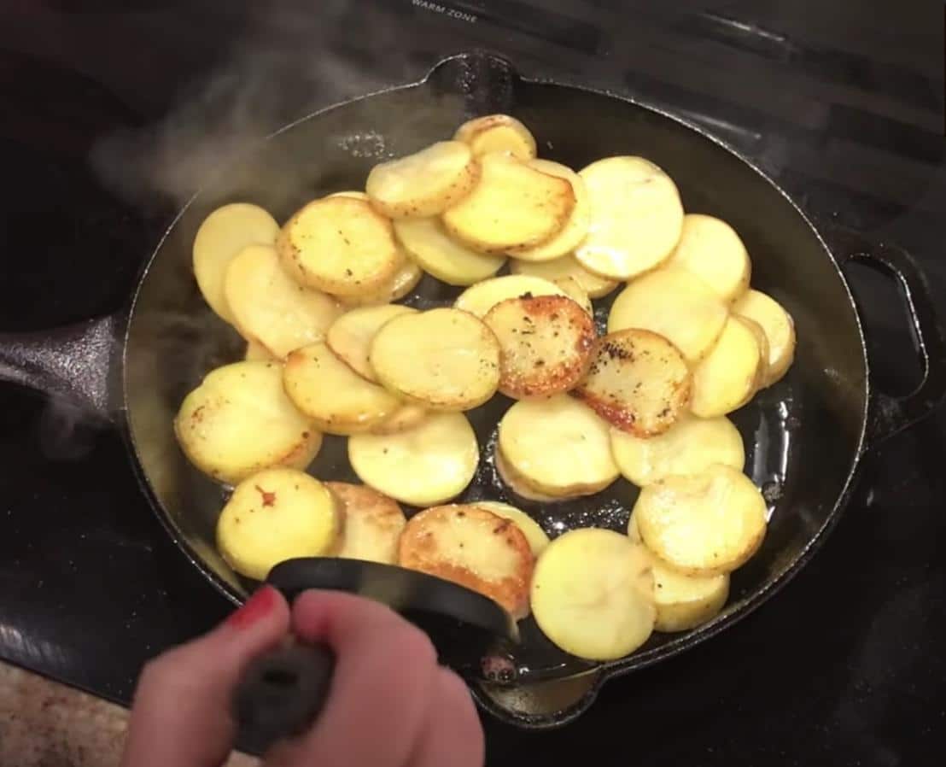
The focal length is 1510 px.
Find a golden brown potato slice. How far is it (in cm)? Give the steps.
Pixel: (244, 423)
Edges: (178, 417), (320, 434)
Size in pixels = √((320 - 178)² + (434 - 417)²) = 143 px
Actual size ≈ 5.7 cm
Depth = focal length · actual size / size in pixels = 1510 · 5.7 / 143 = 60.2 cm
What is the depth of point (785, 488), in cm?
62.9
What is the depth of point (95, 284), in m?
0.653
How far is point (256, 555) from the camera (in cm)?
56.8
